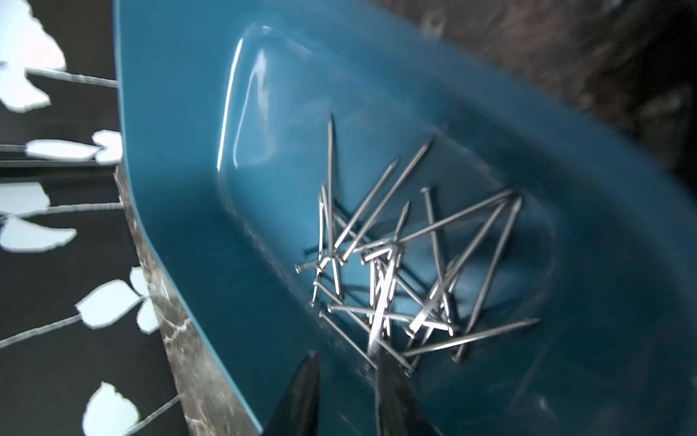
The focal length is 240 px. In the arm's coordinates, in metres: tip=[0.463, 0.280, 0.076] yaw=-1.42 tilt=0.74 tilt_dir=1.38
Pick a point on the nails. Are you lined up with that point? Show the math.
Nails: at (395, 264)
Where the gripper would land if lowered vertically: (406, 307)
Gap right in the picture ≈ -0.008 m
Gap up in the picture ≈ 0.021 m
Picture right, in the arm's axes = (cos(yaw), sin(yaw)) = (cos(-1.42), sin(-1.42)) = (0.150, -0.989)
Picture up, in the arm's axes = (-sin(yaw), cos(yaw)) = (0.989, 0.150)
Move = gap right · picture right + gap up · picture up = -0.008 · (0.150, -0.989) + 0.021 · (0.989, 0.150) = (0.020, 0.011) m
Target = tip + move = (0.463, 0.280) + (0.020, 0.011) = (0.483, 0.291) m
Length of the move = √(0.020² + 0.011²) = 0.023 m
Lined up (within 0.02 m)? 0.023 ≥ 0.02, so no
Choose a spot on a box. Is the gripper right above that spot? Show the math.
Box: at (180, 159)
Where the gripper would land if lowered vertically: (406, 307)
Gap right in the picture ≈ -0.168 m
Gap up in the picture ≈ 0.072 m
Picture right, in the arm's axes = (cos(yaw), sin(yaw)) = (cos(-1.42), sin(-1.42)) = (0.150, -0.989)
Picture up, in the arm's axes = (-sin(yaw), cos(yaw)) = (0.989, 0.150)
Move = gap right · picture right + gap up · picture up = -0.168 · (0.150, -0.989) + 0.072 · (0.989, 0.150) = (0.046, 0.177) m
Target = tip + move = (0.463, 0.280) + (0.046, 0.177) = (0.509, 0.457) m
Length of the move = √(0.046² + 0.177²) = 0.183 m
Lined up (within 0.02 m)? 0.183 ≥ 0.02, so no
